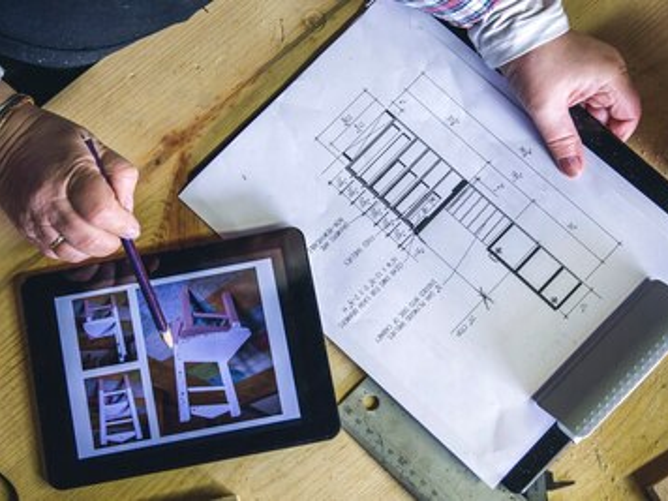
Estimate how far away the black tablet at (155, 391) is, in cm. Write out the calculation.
Edges: (30, 384), (323, 327)
True span ≈ 20.7 cm
Apparent span = sqrt((323 - 30)^2 + (384 - 327)^2) = 298 px
Focal length ≈ 940 px
Depth = focal length * true span / apparent span = 940 * 20.7 / 298 = 65.3 cm
